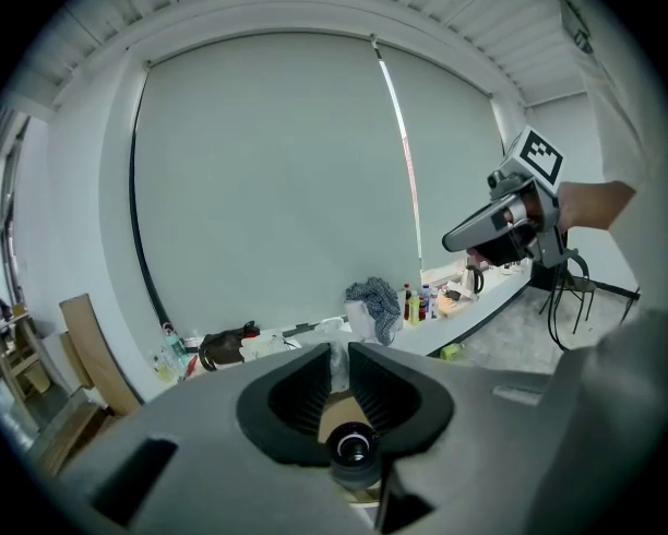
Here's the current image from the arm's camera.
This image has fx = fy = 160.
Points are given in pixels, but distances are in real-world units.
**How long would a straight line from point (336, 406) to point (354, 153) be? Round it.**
Best guess: 138 cm.

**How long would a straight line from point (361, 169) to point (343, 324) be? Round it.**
Best guess: 98 cm.

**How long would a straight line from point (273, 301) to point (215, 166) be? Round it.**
Best guess: 80 cm.

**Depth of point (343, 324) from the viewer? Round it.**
I'd estimate 108 cm.

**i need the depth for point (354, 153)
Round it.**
That's 81 cm.

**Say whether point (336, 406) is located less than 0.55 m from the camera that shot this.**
No.

